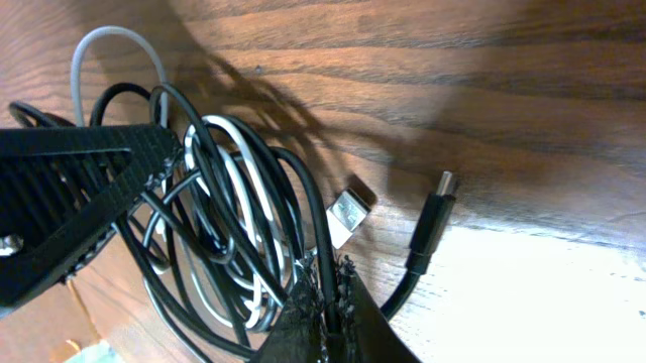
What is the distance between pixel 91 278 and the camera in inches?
20.94

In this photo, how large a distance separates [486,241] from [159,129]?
128 mm

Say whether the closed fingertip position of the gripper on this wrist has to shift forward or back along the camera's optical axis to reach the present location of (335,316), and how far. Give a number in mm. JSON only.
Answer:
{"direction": "back", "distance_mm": 23}

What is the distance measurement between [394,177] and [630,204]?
0.06 m

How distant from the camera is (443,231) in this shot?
103 millimetres

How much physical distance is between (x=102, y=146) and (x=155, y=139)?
0.062 feet

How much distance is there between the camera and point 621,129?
7.0cm

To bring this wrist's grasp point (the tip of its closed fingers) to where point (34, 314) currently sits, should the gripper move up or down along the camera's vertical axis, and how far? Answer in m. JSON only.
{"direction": "down", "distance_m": 0.230}

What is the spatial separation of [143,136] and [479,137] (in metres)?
0.12

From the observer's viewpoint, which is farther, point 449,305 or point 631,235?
point 449,305

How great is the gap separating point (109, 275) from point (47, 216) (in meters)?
0.39

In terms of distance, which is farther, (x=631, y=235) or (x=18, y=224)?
(x=18, y=224)

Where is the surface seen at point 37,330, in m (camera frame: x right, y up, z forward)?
(-0.563, -0.300, 0.648)

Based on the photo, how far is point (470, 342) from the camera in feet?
0.38

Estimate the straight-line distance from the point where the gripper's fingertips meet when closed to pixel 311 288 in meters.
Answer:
0.01

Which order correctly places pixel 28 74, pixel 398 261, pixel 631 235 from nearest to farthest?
1. pixel 631 235
2. pixel 398 261
3. pixel 28 74

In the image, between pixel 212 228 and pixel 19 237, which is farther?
pixel 212 228

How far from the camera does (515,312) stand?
10.0 cm

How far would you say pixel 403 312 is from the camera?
0.13 metres

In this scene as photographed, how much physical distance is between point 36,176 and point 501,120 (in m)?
0.15

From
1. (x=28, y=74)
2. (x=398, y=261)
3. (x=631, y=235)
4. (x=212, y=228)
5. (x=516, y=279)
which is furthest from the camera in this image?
(x=28, y=74)

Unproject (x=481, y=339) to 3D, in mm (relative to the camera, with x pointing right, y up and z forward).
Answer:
(55, -55, 111)

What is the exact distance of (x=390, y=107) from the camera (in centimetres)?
10.1

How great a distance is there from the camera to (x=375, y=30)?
0.10 metres

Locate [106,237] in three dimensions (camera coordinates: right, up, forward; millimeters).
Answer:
(-84, -23, 128)

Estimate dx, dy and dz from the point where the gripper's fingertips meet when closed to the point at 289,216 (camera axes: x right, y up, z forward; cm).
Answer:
(-1.1, 2.2, 2.4)

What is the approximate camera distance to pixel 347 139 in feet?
0.38
